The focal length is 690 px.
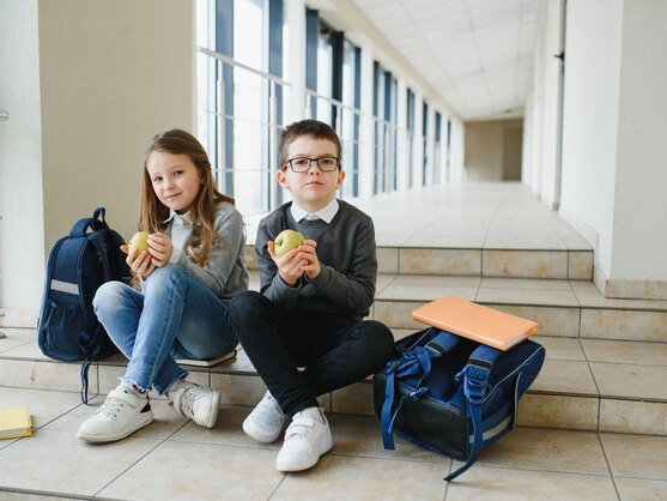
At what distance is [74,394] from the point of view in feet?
7.15

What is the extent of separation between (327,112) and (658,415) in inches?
233

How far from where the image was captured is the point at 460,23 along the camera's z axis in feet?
28.7

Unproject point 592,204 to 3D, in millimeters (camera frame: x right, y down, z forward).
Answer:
(1249, -223, 3332)

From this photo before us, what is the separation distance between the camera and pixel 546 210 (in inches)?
239

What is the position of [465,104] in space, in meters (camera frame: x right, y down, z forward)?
(3.40, -3.75, 17.81)

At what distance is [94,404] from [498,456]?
1200 millimetres

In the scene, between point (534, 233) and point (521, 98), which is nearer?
point (534, 233)

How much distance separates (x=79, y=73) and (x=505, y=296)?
1.82m

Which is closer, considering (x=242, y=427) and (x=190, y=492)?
(x=190, y=492)

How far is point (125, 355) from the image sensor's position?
2.08 metres

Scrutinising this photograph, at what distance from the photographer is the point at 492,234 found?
3827 millimetres

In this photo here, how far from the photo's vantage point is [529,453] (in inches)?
68.4

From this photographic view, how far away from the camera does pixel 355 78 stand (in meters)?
8.32

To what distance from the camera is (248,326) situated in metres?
1.72

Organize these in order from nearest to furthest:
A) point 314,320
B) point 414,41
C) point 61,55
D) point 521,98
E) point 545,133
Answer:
point 314,320 < point 61,55 < point 545,133 < point 414,41 < point 521,98

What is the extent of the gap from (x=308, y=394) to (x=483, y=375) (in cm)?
43

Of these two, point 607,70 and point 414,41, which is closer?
point 607,70

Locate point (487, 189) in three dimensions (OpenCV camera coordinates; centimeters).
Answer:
(261, -102, 1167)

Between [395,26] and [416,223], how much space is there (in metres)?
4.42

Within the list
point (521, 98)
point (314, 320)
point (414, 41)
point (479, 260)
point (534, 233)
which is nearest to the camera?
point (314, 320)

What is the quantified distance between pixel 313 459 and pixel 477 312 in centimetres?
59

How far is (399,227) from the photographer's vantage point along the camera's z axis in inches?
172
